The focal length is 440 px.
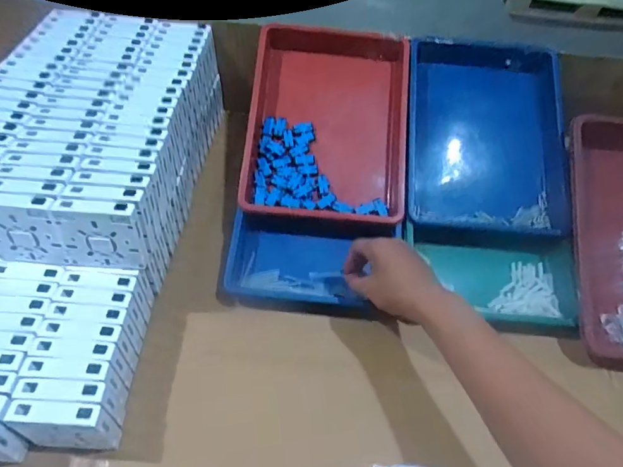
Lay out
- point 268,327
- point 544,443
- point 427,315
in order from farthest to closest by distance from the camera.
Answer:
point 268,327, point 427,315, point 544,443

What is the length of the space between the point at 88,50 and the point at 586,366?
0.824 m

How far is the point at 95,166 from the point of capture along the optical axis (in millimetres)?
507

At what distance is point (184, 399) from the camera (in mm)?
524

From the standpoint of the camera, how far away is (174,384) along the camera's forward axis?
1.748 ft

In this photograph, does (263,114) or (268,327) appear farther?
(263,114)

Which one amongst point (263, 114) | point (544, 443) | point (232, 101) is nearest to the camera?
point (544, 443)

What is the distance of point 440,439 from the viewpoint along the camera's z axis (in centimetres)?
52.4

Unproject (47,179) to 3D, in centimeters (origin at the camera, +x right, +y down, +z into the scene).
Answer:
(-29.5, -6.0, 48.9)

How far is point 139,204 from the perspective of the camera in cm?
48.6

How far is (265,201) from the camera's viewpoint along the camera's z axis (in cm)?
63.8

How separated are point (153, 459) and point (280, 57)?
58.6 centimetres

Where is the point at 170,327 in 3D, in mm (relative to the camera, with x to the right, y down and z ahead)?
(-185, 124, 578)

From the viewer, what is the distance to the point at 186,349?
1.845ft

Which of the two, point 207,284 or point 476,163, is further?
point 476,163

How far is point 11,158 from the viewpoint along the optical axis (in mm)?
507

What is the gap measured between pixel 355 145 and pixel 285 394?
376 mm

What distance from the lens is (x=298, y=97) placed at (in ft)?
2.294

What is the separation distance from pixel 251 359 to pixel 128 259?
7.75 inches

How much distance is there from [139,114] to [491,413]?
1.732 feet

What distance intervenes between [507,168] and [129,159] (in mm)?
545

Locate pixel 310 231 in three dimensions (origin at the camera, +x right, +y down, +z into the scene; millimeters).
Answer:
(-1, -3, 640)

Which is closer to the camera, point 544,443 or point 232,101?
point 544,443
